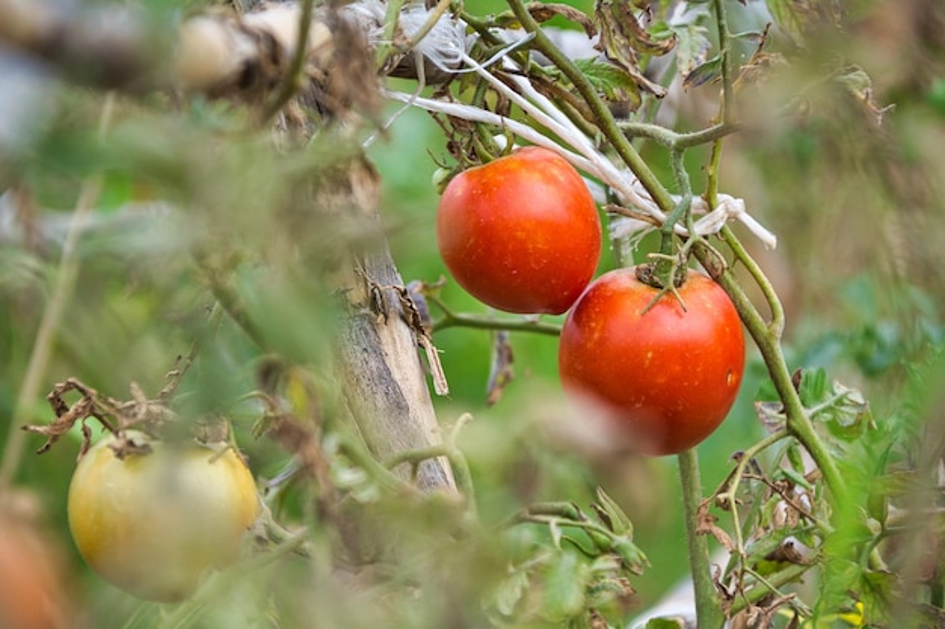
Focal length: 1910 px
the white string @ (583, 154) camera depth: 0.78 m
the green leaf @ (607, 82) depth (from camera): 0.77 m
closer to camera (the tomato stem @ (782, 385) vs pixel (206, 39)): pixel (206, 39)
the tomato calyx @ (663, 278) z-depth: 0.75 m
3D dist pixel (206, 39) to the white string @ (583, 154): 0.29 m
